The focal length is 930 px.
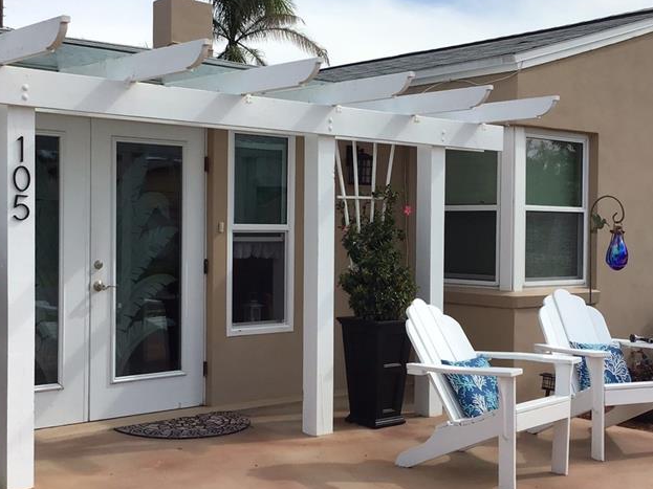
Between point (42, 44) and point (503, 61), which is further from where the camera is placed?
point (503, 61)

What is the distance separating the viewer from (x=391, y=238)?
6358mm

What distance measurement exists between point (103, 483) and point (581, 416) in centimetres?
377

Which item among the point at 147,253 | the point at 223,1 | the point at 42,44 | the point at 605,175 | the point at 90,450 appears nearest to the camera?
the point at 42,44

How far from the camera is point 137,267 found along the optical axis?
6.50m

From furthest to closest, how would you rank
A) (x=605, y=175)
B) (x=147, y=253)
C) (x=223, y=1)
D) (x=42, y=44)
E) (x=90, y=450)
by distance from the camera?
(x=223, y=1), (x=605, y=175), (x=147, y=253), (x=90, y=450), (x=42, y=44)

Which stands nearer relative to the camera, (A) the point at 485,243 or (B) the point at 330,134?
(B) the point at 330,134

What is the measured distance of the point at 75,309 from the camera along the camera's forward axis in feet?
20.2

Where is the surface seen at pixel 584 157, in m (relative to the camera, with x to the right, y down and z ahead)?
(2.17, -0.73, 7.89)

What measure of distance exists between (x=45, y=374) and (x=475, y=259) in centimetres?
356

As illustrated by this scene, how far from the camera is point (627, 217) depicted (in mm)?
8076

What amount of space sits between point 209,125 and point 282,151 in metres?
1.94

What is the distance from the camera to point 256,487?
4.87 metres

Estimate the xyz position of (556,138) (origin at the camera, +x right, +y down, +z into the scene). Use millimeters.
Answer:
(1886, -870, 7689)

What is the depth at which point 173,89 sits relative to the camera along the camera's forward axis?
5185mm

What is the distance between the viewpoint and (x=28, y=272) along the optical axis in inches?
184

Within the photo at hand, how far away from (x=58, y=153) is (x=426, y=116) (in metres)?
2.65

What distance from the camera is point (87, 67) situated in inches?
205

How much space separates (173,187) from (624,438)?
3542 mm

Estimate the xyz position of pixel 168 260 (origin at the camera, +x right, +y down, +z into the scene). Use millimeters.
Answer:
(-1138, 113, 6671)

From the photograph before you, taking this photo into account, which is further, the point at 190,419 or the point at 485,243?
the point at 485,243

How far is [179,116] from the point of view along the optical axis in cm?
522

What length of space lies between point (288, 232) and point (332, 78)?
2.89 metres
